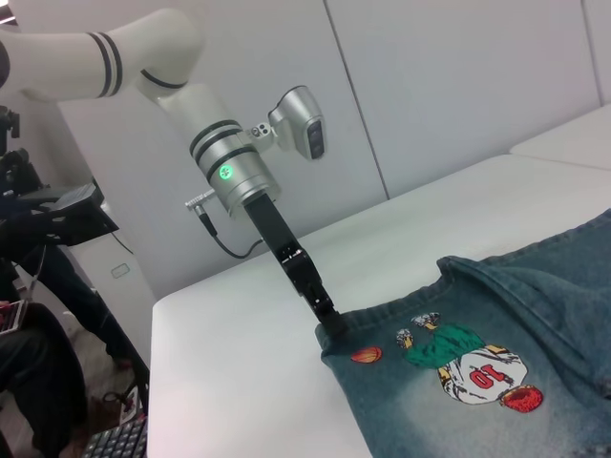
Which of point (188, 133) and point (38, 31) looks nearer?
point (188, 133)

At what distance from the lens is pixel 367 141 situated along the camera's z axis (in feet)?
2.90

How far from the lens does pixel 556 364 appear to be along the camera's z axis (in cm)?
40.8

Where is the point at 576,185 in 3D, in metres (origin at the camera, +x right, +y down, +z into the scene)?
(0.317, -0.054, 0.701)

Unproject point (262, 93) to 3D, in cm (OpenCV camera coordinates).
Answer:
(-7.1, -19.6, 82.3)

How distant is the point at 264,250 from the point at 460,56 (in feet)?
1.37

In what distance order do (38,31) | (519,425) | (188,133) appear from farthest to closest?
(38,31)
(188,133)
(519,425)

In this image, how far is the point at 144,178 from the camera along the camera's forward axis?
81.8 centimetres

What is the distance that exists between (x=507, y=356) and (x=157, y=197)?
1.826 ft

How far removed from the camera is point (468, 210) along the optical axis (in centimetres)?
75.5

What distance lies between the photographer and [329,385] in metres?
0.49

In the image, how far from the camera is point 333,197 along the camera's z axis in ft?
2.94

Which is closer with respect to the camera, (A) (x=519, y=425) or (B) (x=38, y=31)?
(A) (x=519, y=425)

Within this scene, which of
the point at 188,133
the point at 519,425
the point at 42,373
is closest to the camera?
the point at 519,425

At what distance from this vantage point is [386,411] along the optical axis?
42.6cm

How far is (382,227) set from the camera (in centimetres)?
81.1

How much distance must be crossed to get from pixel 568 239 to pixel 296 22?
0.47m

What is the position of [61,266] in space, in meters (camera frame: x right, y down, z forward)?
(-0.785, 0.114, 1.827)

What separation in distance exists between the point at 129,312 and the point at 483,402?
1615mm

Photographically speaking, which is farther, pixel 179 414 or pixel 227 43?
pixel 227 43

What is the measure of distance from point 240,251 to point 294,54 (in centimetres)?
30.0

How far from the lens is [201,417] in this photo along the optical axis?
515 mm

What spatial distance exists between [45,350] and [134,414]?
354 millimetres
